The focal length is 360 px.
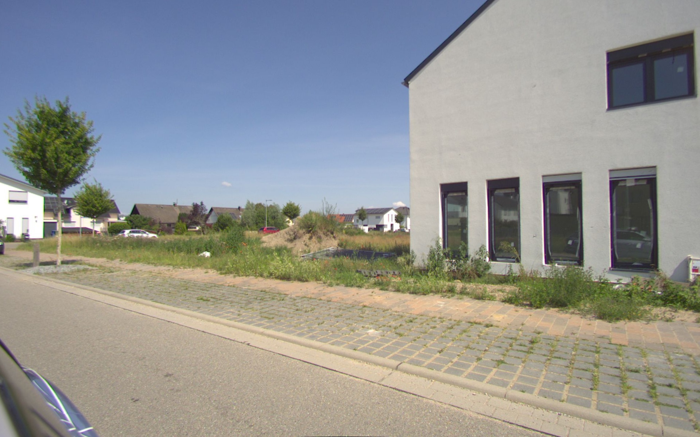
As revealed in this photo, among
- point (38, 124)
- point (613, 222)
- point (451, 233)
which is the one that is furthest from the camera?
point (38, 124)

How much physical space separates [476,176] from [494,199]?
0.80 metres

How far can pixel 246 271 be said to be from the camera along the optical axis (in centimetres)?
1034

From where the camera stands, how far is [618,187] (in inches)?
340

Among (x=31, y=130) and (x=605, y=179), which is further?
(x=31, y=130)

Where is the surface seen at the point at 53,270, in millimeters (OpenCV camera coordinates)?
(-9536, 1701, 11892)

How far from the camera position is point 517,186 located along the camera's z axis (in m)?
9.78

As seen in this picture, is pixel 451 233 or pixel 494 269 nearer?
pixel 494 269

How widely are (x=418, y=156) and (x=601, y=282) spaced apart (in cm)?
667

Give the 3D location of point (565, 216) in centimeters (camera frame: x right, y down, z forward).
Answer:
(564, -1, 930)

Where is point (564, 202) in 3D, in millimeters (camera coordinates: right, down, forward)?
(5638, -374, 9320)

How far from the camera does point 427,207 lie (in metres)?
11.3

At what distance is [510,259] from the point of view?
10.0 m

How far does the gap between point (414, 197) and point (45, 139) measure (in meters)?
11.9

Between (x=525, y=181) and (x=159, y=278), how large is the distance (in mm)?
10119

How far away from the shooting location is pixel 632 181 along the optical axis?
27.6 ft

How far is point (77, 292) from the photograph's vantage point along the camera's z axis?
8.22m

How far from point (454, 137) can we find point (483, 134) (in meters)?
0.84

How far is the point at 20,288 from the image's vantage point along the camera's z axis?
29.3 ft

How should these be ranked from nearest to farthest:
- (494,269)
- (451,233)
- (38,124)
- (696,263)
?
(696,263) → (494,269) → (451,233) → (38,124)

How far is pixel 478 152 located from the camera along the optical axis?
409 inches

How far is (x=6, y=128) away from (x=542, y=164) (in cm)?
1631

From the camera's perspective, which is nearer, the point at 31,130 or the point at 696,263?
the point at 696,263
